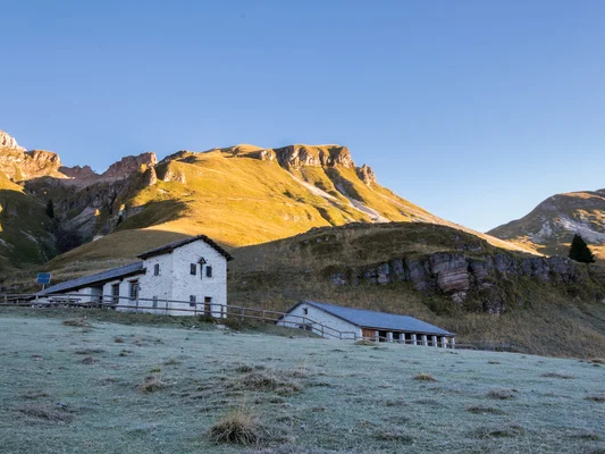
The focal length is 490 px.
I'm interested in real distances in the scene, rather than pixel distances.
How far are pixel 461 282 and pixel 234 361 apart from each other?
2351 inches

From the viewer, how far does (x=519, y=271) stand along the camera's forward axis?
79481 mm

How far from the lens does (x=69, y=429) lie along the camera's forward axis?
9023 millimetres

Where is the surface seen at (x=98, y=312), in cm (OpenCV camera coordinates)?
(-1583, 666, 3831)

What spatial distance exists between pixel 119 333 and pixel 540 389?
70.5 feet

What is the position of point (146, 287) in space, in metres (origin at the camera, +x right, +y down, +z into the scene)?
(-15.13, 5.93, 48.09)

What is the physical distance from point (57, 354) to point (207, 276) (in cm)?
3147

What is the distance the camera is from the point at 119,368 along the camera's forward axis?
15.8 m

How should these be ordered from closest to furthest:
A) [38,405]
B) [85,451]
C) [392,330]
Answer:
[85,451] < [38,405] < [392,330]

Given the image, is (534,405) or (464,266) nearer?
(534,405)

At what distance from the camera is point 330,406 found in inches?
443

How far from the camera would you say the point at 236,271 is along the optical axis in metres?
79.6

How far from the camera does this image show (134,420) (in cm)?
985

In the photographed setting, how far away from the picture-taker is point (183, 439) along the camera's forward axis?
339 inches

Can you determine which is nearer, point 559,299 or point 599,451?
point 599,451

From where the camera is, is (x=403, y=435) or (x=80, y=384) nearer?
(x=403, y=435)

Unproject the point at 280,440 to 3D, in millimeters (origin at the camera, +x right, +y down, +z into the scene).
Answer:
(-374, 3722, 8571)

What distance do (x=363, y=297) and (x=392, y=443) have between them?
63.2 meters

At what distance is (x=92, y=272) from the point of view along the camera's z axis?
80134 mm

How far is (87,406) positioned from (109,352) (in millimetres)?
8956

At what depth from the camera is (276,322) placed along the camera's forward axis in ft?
167

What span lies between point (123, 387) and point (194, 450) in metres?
5.92

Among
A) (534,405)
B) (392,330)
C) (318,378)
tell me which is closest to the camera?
(534,405)
